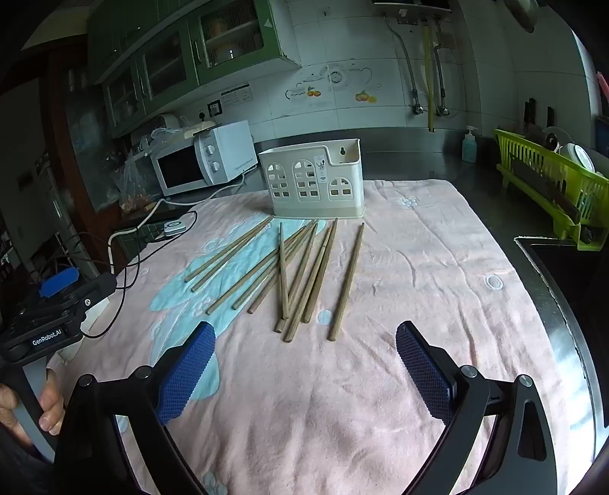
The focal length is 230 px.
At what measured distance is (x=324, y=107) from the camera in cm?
95.0

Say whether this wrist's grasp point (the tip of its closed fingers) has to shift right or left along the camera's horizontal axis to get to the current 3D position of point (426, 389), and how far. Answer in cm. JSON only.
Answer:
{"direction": "right", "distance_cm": 4.7}

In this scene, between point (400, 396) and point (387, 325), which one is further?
point (387, 325)

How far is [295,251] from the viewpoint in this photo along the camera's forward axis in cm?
37.3

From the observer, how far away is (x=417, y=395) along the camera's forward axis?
160 millimetres

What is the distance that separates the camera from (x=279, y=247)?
379mm

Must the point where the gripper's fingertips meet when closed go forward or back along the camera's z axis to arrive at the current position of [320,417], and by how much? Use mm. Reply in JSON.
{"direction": "forward", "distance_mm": 35}

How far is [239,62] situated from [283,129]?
46.4 cm

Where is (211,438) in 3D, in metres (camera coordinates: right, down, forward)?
(-0.083, 0.162, 0.153)

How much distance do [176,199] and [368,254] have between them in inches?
37.13

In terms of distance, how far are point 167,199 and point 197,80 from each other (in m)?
0.593

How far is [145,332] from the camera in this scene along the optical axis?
27.6 centimetres

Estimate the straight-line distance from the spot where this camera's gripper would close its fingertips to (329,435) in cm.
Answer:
10.9

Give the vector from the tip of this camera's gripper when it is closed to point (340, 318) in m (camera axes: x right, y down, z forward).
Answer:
(0.038, 0.028, 0.117)

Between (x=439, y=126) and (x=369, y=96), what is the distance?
0.364 meters

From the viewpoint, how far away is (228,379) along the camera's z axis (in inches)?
8.22

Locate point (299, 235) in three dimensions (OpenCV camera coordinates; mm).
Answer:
(-8, -40, 409)

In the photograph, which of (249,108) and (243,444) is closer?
(243,444)

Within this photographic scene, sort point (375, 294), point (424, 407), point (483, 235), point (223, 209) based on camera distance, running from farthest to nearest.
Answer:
point (223, 209), point (483, 235), point (375, 294), point (424, 407)

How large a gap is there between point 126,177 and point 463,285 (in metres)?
1.512

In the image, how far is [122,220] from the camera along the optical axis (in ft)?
3.262

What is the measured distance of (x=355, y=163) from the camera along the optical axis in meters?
0.378

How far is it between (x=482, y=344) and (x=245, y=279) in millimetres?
317

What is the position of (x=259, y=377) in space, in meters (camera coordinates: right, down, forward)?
(-0.044, 0.116, 0.207)

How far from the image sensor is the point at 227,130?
848mm

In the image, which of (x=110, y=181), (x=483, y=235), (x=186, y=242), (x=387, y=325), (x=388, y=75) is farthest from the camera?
(x=110, y=181)

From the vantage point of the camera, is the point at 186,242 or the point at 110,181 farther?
the point at 110,181
